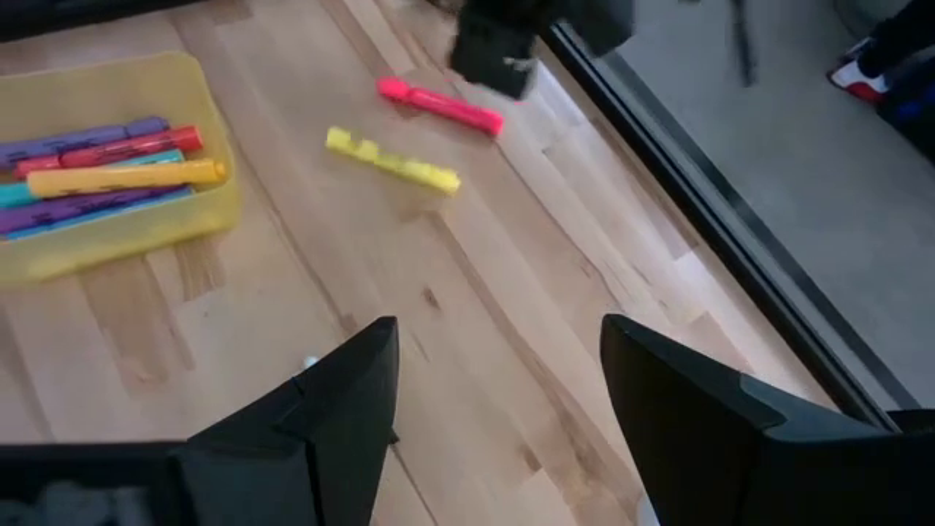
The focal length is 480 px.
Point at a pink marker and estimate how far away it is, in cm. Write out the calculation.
Position in the image: (472, 116)
Edge pixels: (379, 83), (502, 126)
Span in pixels = sqrt((502 - 379)^2 + (126 - 83)^2) = 130 px
Actual span ≈ 12.6 cm
Distance from the camera = focal length * actual span / span in pixels = 480 * 12.6 / 130 = 46.5 cm
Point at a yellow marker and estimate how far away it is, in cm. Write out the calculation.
Position in the image: (420, 173)
Edge pixels: (327, 136), (459, 186)
Span in pixels = sqrt((459 - 327)^2 + (186 - 136)^2) = 141 px
Actual span ≈ 12.5 cm
Distance from the camera = focal length * actual span / span in pixels = 480 * 12.5 / 141 = 42.6 cm
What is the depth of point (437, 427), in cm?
34.8
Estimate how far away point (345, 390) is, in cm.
7.1
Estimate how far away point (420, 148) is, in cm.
44.4
